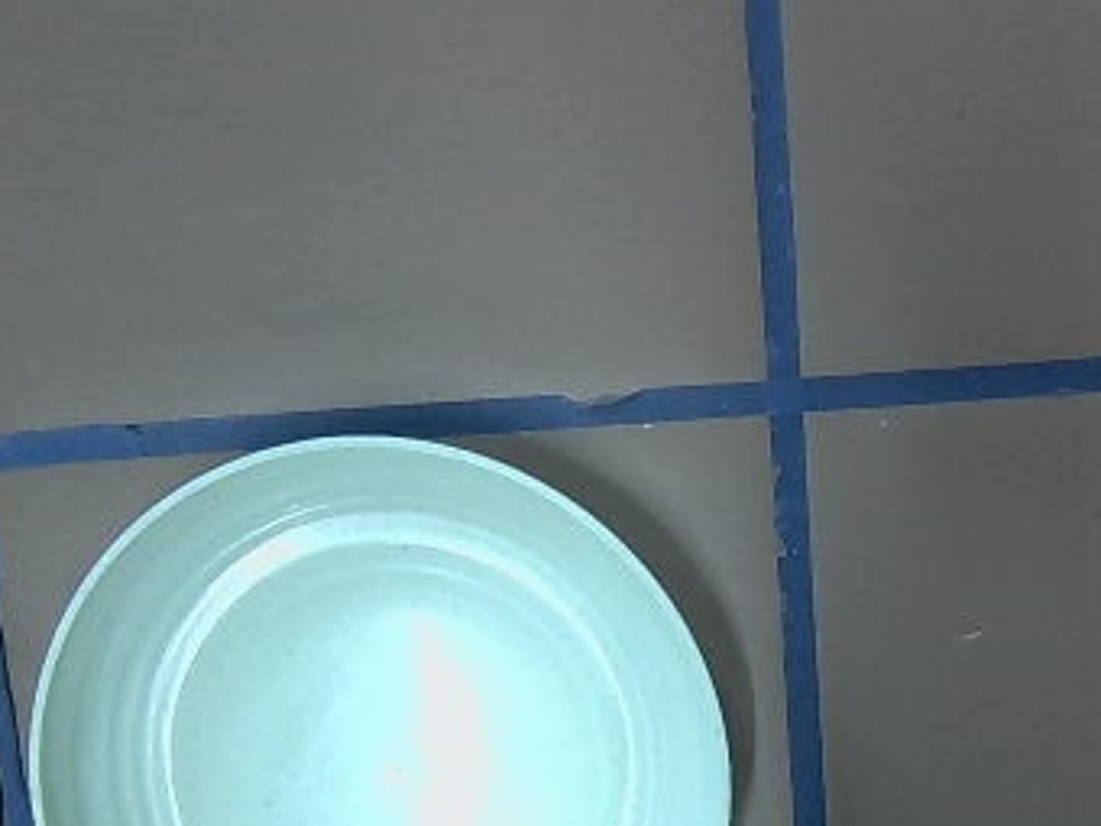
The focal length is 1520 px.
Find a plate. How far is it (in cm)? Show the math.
Location: (377, 717)
Endpoints: (34, 733), (730, 807)
Size in pixels = sqrt((730 - 34)^2 + (807 - 733)^2) = 700 px
Physical size ≈ 19.9 cm
Distance = focal length * physical size / size in pixels = 1520 * 19.9 / 700 = 43.2 cm
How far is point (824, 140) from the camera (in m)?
0.424
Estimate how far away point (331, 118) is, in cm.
42.3
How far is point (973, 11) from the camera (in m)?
0.418
